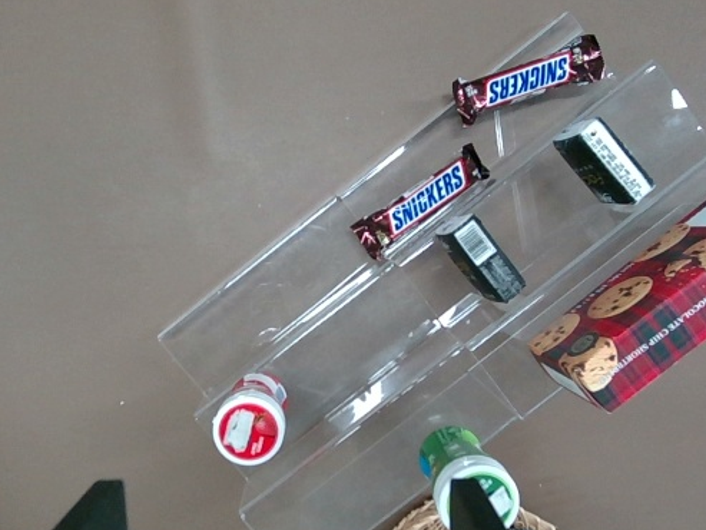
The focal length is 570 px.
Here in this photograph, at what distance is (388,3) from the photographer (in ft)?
1.900

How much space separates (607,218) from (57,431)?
0.607m

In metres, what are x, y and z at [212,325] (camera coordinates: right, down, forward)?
(-0.145, 0.063, 0.581)

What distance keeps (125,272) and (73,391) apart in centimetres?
13.7

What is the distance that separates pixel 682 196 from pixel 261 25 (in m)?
0.445

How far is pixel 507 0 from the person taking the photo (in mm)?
587

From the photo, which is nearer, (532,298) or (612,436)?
(532,298)

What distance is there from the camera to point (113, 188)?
0.572 meters

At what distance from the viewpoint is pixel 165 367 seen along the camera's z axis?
0.584 meters

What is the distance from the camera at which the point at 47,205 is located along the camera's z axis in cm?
56.8

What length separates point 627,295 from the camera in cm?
40.6

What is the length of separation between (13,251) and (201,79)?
25.8 centimetres

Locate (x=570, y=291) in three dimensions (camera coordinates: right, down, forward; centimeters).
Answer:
(21.9, 2.7, 58.4)

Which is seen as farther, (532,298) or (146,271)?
(146,271)

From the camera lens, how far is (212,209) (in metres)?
0.580

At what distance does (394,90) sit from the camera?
0.585 metres

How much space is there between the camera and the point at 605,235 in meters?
0.560

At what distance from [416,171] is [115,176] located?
30.5 cm

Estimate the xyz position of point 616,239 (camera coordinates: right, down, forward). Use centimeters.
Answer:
(25.6, -2.4, 56.9)

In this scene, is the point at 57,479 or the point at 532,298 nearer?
the point at 532,298

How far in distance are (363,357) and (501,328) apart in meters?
0.175
